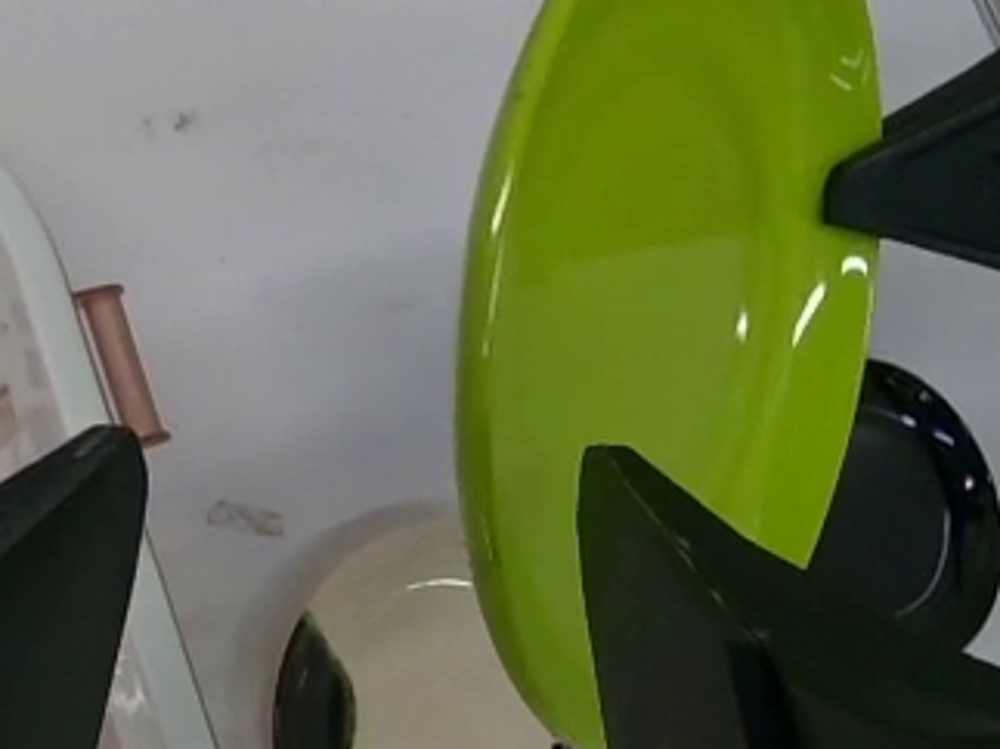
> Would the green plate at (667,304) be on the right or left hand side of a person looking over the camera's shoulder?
Right
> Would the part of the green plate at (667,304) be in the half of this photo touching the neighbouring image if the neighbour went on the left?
No
